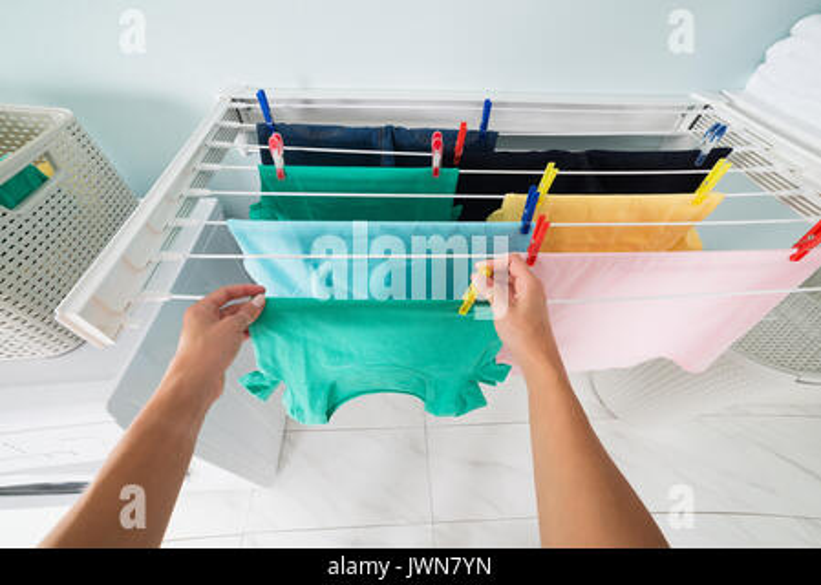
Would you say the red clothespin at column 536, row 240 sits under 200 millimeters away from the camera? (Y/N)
N
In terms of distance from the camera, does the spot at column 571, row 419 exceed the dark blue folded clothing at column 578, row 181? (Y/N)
N
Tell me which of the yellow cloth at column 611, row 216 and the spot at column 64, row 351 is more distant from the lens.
spot at column 64, row 351
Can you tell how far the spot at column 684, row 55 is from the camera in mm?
762
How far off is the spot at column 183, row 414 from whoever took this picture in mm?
458
